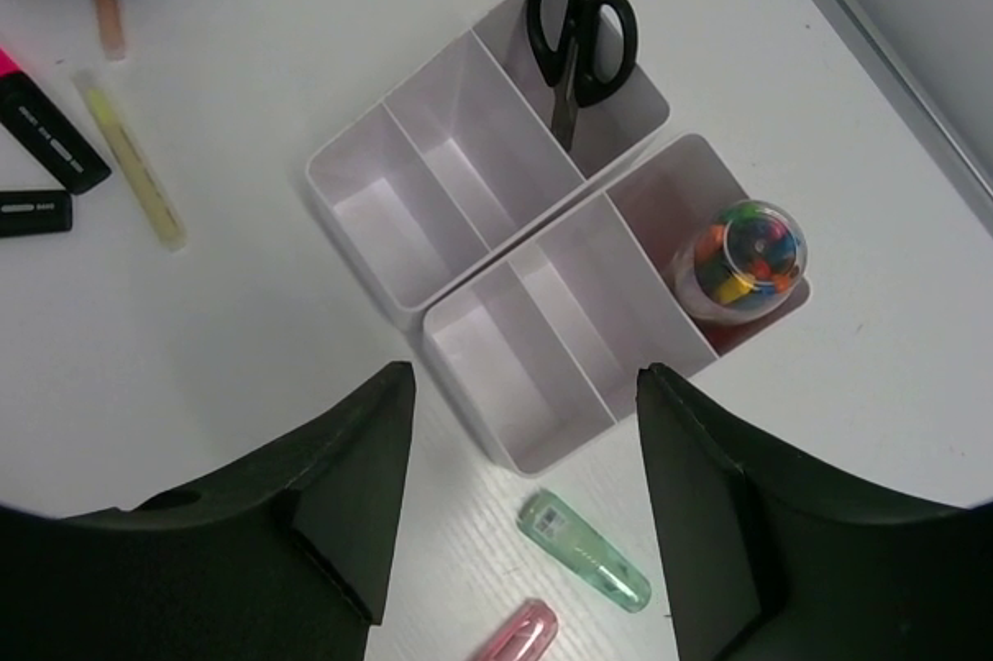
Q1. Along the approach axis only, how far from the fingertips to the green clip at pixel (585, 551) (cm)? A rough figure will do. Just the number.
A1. 4

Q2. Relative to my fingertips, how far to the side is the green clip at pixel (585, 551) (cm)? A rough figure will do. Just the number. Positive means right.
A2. 3

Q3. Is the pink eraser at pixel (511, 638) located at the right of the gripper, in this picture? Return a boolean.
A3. false

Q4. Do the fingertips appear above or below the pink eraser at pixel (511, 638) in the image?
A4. above

